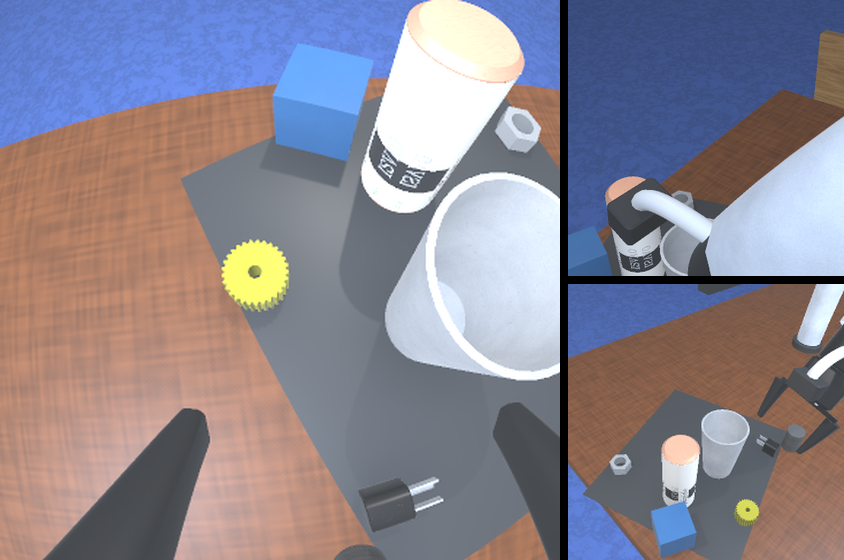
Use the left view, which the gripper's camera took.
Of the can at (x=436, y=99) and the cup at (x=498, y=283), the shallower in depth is the can.
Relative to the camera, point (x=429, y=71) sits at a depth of 125 mm.
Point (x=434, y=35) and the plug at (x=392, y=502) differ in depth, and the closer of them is point (x=434, y=35).
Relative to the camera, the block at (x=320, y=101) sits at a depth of 206 mm.
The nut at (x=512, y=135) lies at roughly 240 mm from the camera.
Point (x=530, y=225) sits 141 mm from the camera.
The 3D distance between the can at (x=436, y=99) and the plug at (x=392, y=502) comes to 194 mm.
